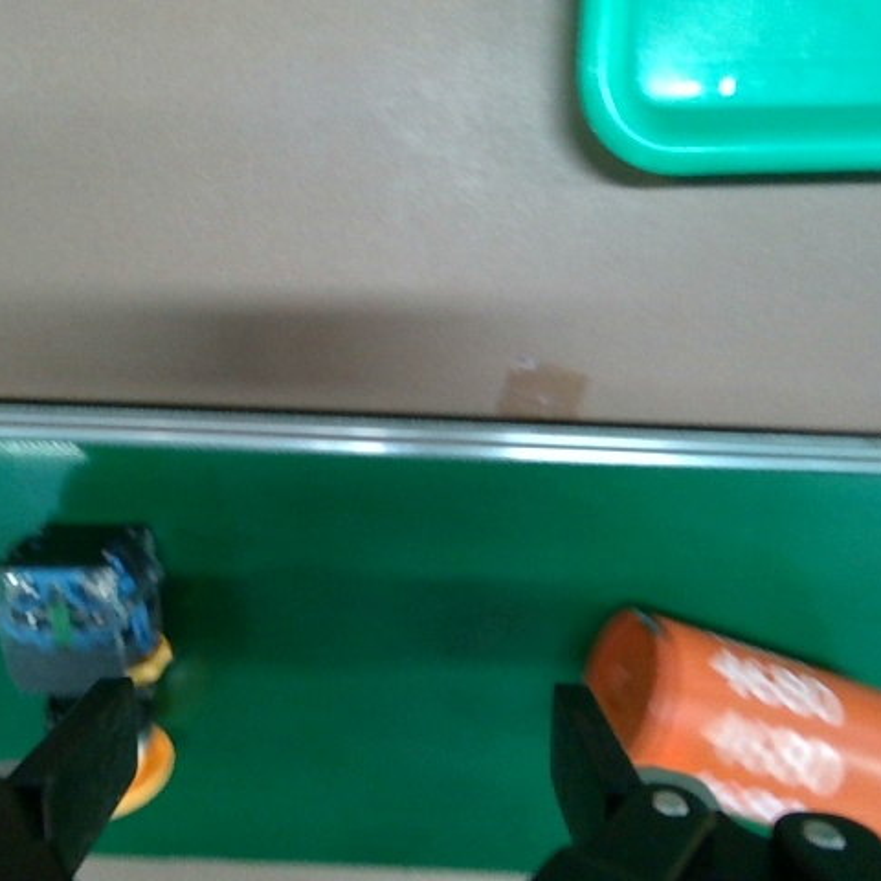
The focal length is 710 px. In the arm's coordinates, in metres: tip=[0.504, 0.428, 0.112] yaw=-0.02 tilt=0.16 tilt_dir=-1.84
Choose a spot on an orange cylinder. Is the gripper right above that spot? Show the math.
Orange cylinder: at (762, 733)
Going straight down, the gripper lands at: (367, 589)
Offset right in the image ≈ 0.116 m
Offset up in the image ≈ -0.035 m
Image right, in the arm's axes = (cos(yaw), sin(yaw)) = (cos(-0.02), sin(-0.02)) = (1.000, -0.020)
Image up, in the arm's axes = (-sin(yaw), cos(yaw)) = (0.020, 1.000)
Move = offset right × image right + offset up × image up = 0.116 × (1.000, -0.020) + (-0.035) × (0.020, 1.000) = (0.115, -0.037) m
New position = tip + move = (0.504, 0.428) + (0.115, -0.037) = (0.619, 0.391) m
Distance to move = √(0.115² + (-0.037)²) = 0.121 m
Lined up (within 0.02 m)? 0.121 ≥ 0.02, so no
